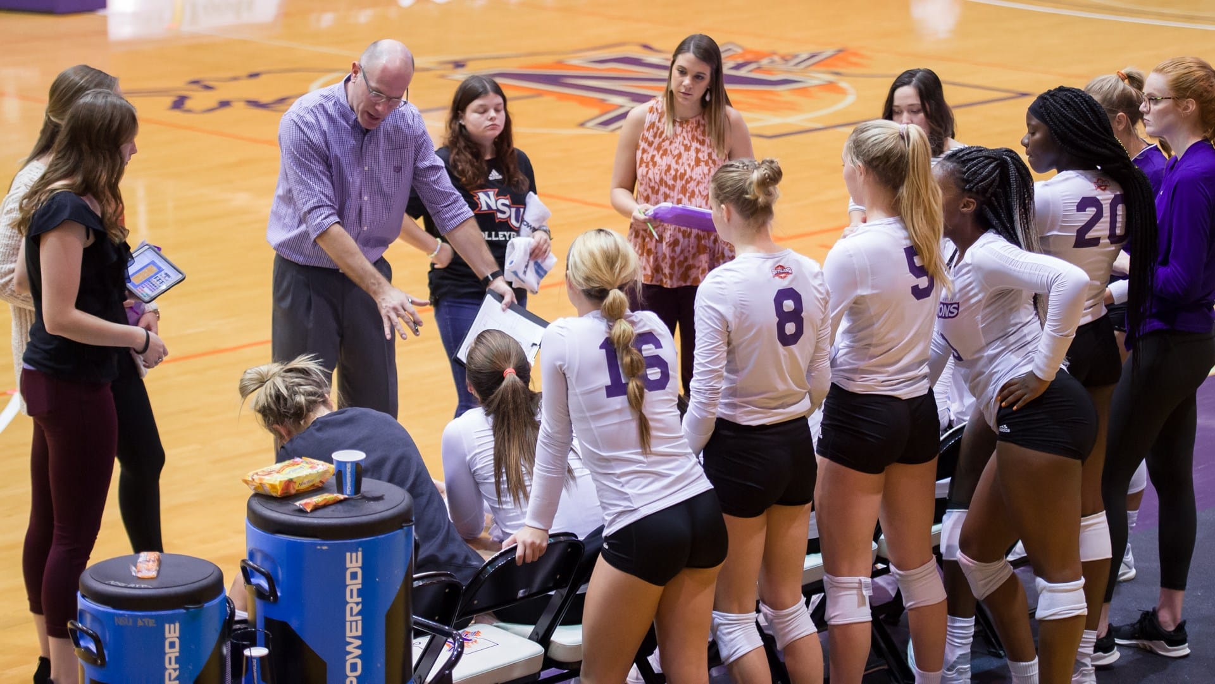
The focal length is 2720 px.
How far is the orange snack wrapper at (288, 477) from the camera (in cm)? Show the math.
Edge pixels: (250, 489), (333, 466)
Real size ≈ 19.7 cm
Apparent size = √((333 - 250)² + (489 - 466)²) = 86 px
Distance = focal length × real size / apparent size = 2720 × 19.7 / 86 = 623.1 cm
